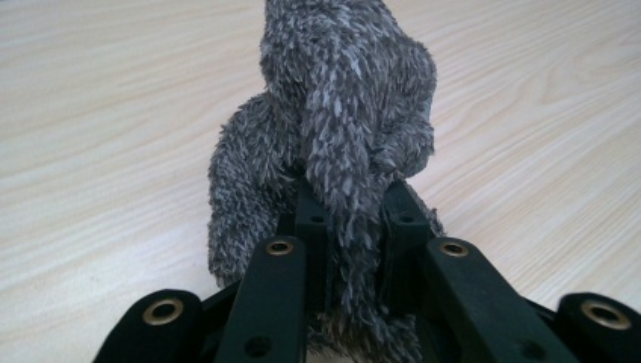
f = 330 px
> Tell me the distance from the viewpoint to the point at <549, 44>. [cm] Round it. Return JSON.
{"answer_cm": 33}
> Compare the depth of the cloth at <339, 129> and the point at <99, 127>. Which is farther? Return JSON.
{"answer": "point at <99, 127>"}
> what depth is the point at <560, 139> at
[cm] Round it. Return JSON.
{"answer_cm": 25}
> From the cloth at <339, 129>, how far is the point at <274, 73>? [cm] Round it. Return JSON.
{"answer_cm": 3}
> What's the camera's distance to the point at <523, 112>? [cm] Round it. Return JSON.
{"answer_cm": 27}
